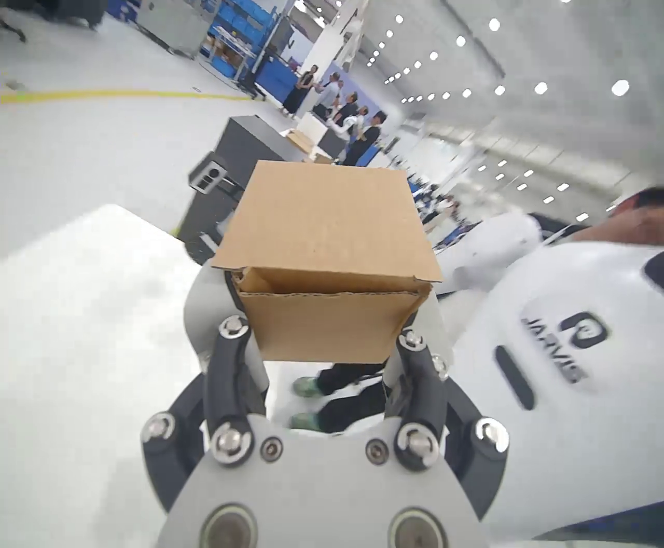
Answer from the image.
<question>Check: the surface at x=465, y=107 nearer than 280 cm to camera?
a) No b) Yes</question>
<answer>a</answer>
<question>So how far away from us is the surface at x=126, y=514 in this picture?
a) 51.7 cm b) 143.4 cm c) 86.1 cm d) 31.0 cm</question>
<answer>d</answer>
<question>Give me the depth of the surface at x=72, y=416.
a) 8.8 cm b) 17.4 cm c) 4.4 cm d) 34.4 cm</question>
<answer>d</answer>
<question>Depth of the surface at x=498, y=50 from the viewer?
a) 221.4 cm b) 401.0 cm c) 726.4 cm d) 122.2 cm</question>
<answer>b</answer>
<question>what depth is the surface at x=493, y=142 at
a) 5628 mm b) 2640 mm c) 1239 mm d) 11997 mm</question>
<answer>a</answer>
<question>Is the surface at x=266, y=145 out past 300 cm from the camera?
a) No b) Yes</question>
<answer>a</answer>
